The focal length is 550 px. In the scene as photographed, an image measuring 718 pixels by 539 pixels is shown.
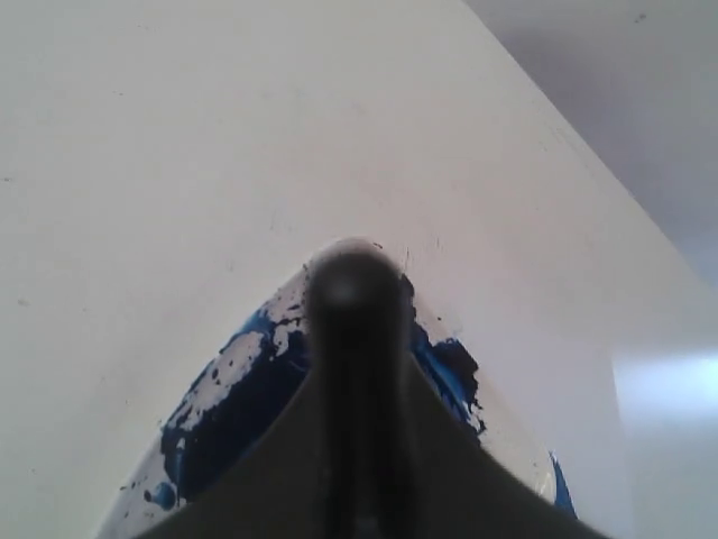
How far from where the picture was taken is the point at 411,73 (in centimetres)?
46.0

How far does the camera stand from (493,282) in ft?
1.438

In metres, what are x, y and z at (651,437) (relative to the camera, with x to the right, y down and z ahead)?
(0.275, 0.181, 0.522)

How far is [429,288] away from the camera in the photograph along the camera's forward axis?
386 mm

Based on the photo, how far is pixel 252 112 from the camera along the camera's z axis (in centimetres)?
33.1

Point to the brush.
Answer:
(355, 303)

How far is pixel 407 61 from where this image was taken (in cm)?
46.2

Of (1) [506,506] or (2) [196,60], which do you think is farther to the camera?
(2) [196,60]

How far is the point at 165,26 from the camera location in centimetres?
30.9

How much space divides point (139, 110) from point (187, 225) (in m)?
0.063

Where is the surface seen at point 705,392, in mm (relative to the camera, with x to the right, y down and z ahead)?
(397, 170, 637)

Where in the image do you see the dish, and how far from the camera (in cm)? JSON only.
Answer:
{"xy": [230, 365], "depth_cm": 25.9}

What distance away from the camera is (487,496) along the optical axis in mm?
67

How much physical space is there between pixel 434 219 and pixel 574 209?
0.222 metres

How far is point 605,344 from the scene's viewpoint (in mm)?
519

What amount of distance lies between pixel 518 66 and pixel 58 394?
21.16 inches

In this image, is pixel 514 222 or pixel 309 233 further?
pixel 514 222

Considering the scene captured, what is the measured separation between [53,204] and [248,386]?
119 mm

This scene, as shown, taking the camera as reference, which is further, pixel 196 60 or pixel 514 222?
pixel 514 222
